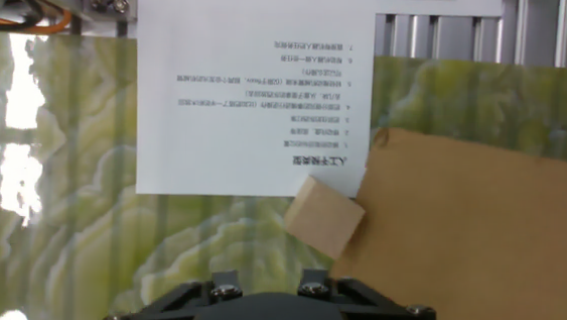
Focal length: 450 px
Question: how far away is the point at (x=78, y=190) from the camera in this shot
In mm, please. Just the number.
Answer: 405

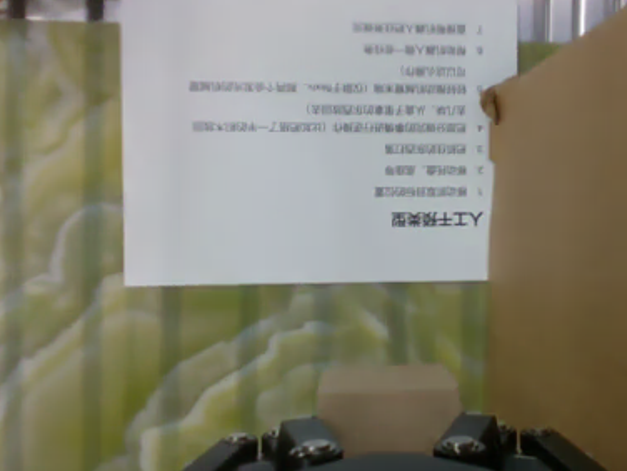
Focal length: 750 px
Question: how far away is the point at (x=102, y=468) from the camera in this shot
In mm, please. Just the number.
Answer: 413

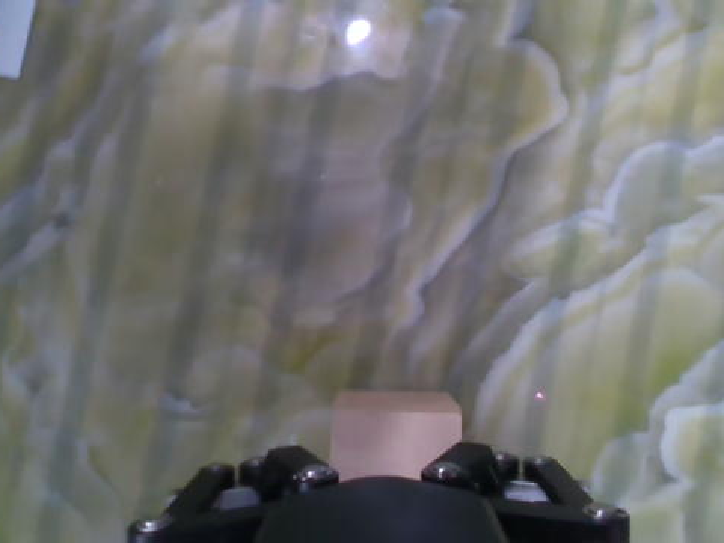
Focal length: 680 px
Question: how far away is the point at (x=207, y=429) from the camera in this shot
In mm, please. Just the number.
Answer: 303

